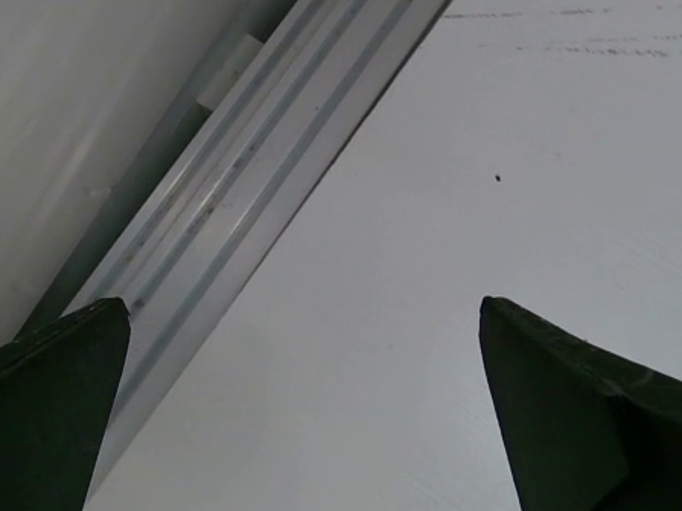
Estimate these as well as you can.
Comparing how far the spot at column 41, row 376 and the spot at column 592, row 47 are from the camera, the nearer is the spot at column 41, row 376.
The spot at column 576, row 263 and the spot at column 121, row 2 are 12.8 inches apart.
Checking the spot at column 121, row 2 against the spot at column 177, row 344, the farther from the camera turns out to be the spot at column 177, row 344.
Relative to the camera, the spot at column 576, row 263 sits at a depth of 15.8 inches.
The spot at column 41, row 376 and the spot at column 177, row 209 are 13.2 inches apart.
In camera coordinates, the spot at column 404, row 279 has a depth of 15.7 inches.
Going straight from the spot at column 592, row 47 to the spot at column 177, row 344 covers 14.3 inches.
